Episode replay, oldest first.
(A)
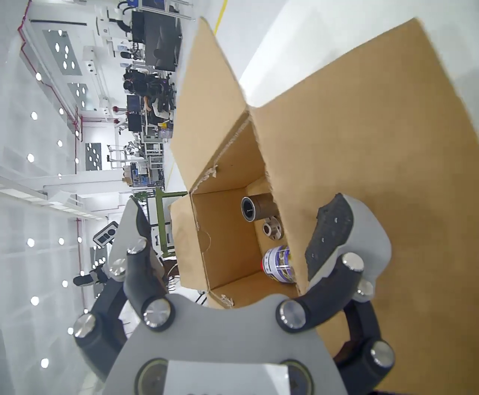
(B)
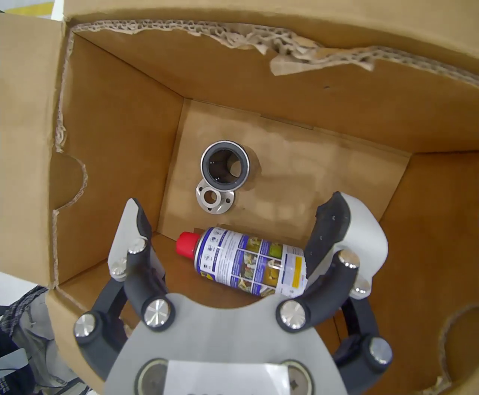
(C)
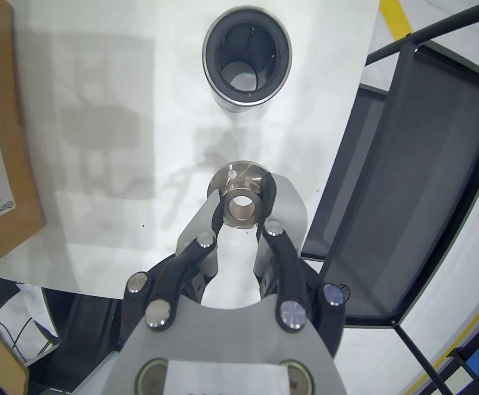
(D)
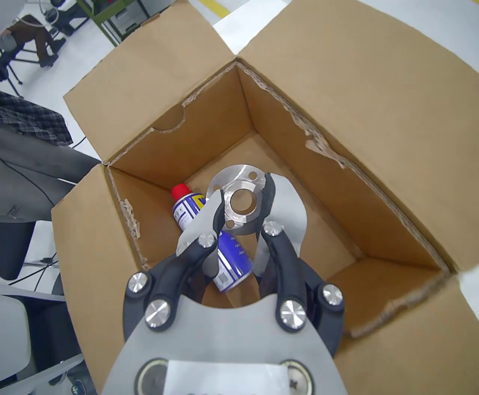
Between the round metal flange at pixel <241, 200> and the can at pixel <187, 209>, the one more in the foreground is the round metal flange.
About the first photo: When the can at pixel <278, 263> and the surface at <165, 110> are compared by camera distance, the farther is the surface at <165, 110>.
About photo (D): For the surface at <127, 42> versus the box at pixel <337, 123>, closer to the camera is the box at pixel <337, 123>.
